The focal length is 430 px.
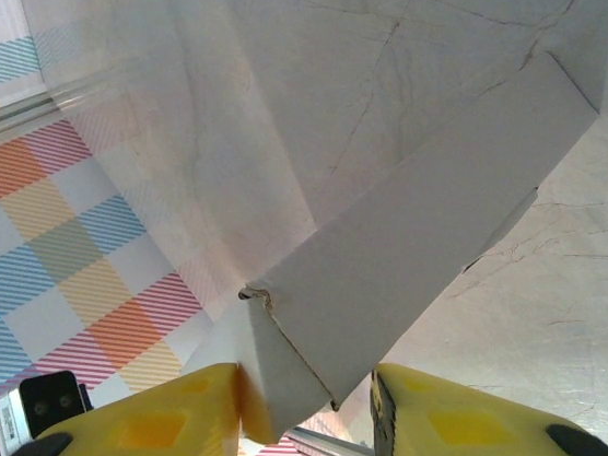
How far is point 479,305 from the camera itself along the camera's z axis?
0.746ft

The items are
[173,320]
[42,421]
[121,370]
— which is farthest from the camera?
[173,320]

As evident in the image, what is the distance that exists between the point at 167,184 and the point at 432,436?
19.18 inches

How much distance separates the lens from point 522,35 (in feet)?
0.466

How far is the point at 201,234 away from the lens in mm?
511

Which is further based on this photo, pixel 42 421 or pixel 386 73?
pixel 42 421

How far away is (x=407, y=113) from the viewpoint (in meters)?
0.195

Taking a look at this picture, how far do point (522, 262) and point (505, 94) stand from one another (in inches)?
3.49

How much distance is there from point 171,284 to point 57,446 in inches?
29.30

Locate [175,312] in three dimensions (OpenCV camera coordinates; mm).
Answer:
(-228, 150, 762)

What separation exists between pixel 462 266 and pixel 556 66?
8.4 centimetres

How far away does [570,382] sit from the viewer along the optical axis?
20.9 centimetres

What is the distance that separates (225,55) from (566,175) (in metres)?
0.210

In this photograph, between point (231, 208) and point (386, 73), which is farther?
point (231, 208)

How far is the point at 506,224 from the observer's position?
0.378 ft

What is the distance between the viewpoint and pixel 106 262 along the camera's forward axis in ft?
2.437

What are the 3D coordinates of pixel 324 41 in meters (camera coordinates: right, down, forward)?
(0.010, -0.091, 0.208)

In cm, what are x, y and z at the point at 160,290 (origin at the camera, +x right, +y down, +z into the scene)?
(-25.6, 11.1, 76.3)

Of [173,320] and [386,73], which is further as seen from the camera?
[173,320]

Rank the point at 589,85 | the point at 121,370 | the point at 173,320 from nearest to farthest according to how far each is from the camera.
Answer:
the point at 589,85
the point at 121,370
the point at 173,320

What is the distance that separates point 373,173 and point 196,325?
618 millimetres

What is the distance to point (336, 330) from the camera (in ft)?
0.287

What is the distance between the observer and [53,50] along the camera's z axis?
1.877ft
